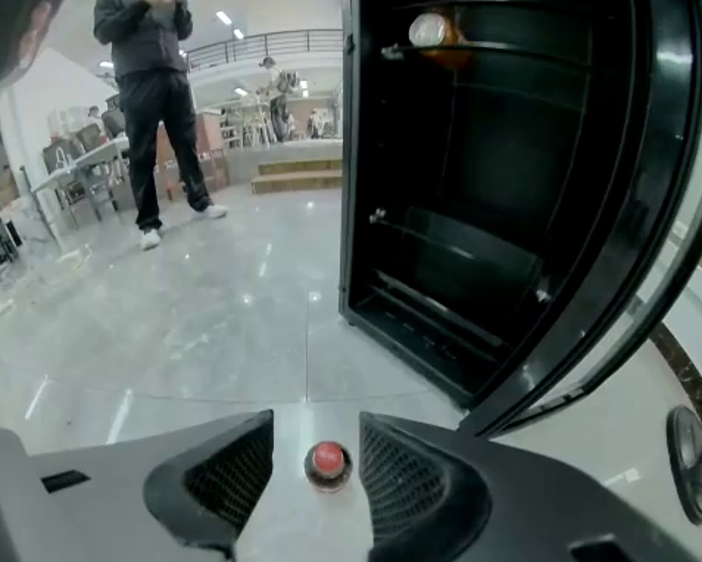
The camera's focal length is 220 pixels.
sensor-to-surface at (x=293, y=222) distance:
1100 mm
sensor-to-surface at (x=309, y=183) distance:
1716 mm
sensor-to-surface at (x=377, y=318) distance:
481 mm
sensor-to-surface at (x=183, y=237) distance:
980 mm
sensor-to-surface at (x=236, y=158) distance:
2042 mm
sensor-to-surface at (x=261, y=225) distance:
1074 mm
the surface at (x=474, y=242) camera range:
405 mm
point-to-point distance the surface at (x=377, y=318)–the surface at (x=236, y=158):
2447 mm
